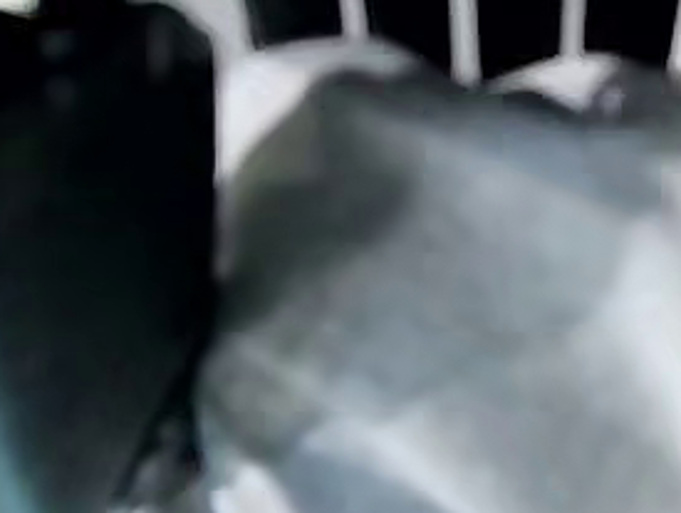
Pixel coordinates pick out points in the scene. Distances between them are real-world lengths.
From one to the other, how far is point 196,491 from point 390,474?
0.03 m

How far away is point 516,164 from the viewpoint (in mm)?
73

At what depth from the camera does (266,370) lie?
3.13 inches

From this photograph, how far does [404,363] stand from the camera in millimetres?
75

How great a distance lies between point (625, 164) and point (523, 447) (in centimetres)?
2.9

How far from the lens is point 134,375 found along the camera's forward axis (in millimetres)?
78

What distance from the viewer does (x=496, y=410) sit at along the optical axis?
0.07 metres

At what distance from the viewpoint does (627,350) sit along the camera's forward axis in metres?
0.07

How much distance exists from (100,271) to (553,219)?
0.04 meters

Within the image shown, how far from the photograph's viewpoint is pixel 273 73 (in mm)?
89

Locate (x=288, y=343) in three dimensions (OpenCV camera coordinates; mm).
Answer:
(-5, 8, 79)

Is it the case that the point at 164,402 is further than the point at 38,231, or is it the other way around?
the point at 164,402

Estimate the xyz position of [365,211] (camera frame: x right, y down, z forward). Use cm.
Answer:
(0.3, -0.5, 7.9)

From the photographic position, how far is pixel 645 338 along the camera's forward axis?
0.07 meters

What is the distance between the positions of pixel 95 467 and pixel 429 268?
3.7cm

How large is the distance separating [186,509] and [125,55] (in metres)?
0.05

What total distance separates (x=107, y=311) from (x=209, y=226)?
0.01 meters

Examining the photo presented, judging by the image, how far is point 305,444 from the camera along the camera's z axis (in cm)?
7.9

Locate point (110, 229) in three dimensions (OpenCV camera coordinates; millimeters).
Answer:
(-18, -2, 66)
